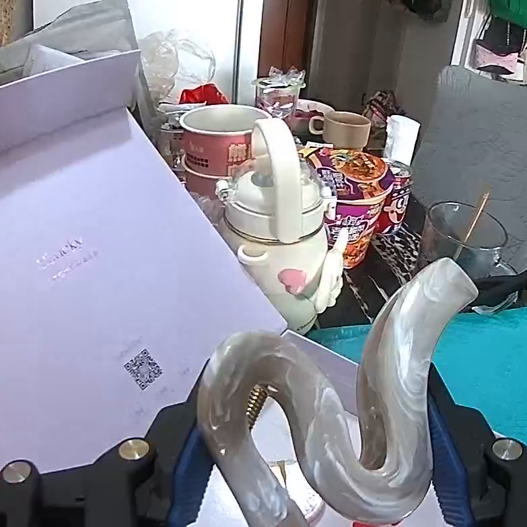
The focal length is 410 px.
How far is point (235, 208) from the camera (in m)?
0.30
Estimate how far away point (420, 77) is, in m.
2.02
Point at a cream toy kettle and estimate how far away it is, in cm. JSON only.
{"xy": [274, 199], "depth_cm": 28.2}
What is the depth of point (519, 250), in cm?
68.5
